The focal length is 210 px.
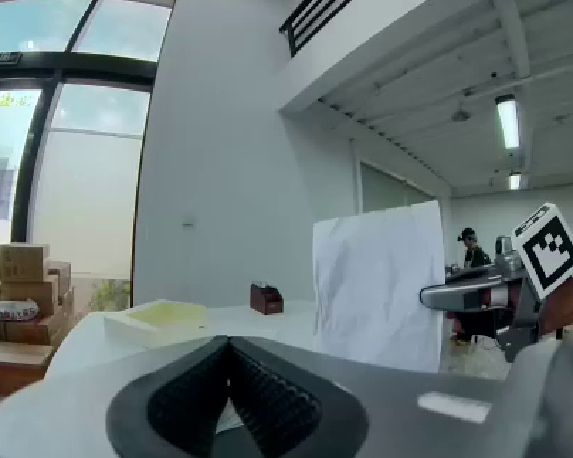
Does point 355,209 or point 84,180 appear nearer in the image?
point 84,180

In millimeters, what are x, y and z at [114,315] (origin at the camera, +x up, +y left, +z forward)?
(-293, 547, 519)

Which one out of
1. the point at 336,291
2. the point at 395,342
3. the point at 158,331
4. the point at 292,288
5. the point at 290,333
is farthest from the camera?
the point at 292,288

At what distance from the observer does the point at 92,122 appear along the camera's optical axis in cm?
122.3

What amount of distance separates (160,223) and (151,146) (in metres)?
0.569

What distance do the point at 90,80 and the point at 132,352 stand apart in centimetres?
224.5

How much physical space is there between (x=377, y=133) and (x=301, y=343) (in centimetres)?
307.2

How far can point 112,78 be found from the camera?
1261 millimetres

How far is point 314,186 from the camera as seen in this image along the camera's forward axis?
7.175ft

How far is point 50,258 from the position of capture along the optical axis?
990mm

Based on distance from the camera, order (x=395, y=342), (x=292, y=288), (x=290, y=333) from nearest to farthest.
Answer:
(x=395, y=342)
(x=290, y=333)
(x=292, y=288)

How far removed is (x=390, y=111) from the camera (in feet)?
7.713

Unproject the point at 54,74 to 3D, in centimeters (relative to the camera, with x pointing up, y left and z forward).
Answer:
(142.0, 186.4, 90.2)

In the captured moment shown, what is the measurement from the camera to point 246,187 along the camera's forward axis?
1711mm

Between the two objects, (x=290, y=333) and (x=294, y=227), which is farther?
(x=294, y=227)

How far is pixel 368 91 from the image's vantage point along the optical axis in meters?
2.056

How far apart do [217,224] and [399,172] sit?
304.5cm

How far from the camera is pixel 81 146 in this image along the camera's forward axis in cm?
116.7

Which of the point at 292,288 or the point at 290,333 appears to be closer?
the point at 290,333

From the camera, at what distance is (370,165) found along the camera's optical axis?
113.50 inches

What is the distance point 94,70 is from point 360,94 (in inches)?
101.93

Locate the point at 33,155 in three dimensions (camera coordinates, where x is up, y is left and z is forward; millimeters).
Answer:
(613, 1863, 858)

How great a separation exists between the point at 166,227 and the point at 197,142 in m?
0.705
